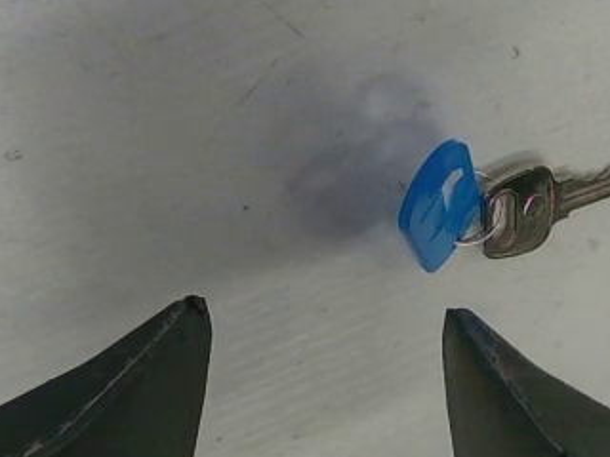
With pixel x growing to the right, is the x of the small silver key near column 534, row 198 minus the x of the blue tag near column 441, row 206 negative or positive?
Positive.
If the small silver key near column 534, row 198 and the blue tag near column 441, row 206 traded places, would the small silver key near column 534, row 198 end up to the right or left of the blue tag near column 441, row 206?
Left.
